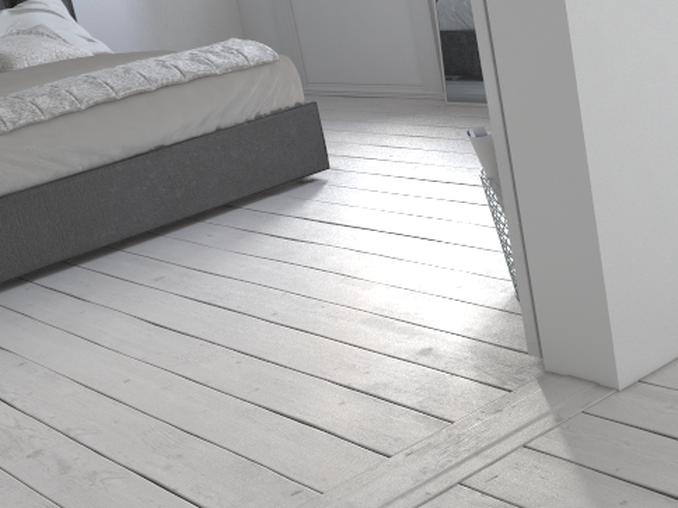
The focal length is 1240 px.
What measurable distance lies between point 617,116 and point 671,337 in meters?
0.53

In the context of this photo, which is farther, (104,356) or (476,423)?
(104,356)

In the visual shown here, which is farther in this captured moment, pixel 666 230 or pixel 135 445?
pixel 135 445

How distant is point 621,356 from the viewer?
8.54 feet

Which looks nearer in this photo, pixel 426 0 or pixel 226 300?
pixel 226 300

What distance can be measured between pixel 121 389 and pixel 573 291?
125cm

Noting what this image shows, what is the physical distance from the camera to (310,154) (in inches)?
199

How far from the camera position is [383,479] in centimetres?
244

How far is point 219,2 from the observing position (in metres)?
7.61

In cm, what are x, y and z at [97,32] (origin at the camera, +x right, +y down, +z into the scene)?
(-136, -125, 718)

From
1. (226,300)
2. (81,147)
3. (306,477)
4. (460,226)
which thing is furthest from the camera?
(81,147)

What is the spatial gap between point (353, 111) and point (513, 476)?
14.2 feet

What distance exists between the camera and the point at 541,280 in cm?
270

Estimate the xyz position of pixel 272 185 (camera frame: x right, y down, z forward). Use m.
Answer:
(-0.26, -0.27, 4.96)

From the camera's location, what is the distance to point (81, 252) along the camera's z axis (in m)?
4.52

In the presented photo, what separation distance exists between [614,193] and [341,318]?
110 cm

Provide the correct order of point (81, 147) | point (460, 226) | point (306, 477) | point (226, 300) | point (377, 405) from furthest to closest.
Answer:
point (81, 147), point (460, 226), point (226, 300), point (377, 405), point (306, 477)

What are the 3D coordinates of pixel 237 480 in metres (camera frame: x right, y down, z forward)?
(-0.21, 0.47, 2.58)

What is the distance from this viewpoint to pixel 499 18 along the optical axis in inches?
100

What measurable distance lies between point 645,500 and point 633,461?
0.15 meters

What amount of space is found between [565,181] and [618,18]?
345 mm

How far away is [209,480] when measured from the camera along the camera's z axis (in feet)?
8.58

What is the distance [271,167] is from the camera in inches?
195
